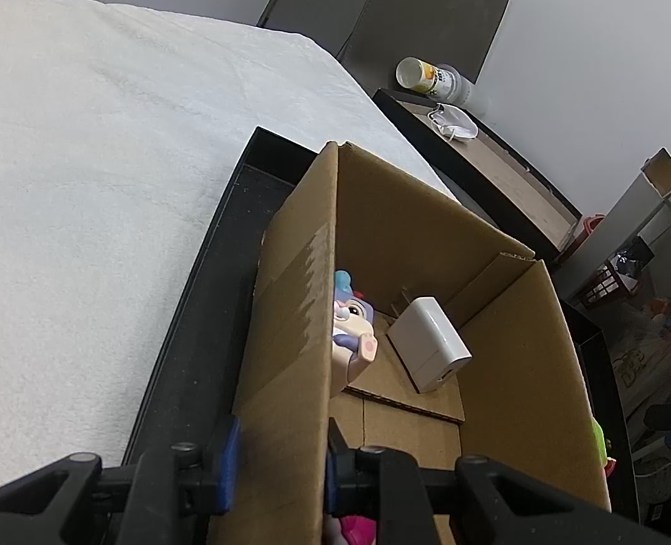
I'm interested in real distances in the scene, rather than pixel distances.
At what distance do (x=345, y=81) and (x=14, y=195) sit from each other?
1.638 feet

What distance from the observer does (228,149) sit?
37.1 cm

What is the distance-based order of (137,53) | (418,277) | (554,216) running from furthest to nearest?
(554,216)
(137,53)
(418,277)

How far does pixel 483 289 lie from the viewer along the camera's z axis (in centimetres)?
30.0

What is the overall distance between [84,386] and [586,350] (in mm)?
495

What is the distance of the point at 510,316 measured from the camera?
286 millimetres

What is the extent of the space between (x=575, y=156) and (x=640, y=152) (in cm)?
15.3

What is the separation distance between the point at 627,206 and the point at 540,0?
717mm

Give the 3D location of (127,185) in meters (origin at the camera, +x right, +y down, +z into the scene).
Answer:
(-0.136, -0.061, 0.284)

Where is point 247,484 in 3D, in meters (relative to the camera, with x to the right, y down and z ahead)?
(-0.029, 0.071, 0.143)

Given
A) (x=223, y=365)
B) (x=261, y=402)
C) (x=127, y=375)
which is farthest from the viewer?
(x=223, y=365)

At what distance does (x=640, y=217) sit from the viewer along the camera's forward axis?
454mm

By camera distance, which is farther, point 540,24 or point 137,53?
point 540,24

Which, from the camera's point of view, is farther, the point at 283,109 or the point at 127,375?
the point at 283,109

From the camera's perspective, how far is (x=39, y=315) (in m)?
0.194

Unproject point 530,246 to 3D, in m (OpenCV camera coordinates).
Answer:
(0.269, -0.040, 0.600)

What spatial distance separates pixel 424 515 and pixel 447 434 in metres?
0.218

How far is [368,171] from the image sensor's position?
0.803ft

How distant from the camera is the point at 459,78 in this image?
0.881 metres

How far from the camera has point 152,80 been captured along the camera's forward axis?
0.385m

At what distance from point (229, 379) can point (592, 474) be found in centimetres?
18.9

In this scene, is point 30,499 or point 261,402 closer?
point 30,499

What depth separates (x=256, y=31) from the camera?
0.602 metres
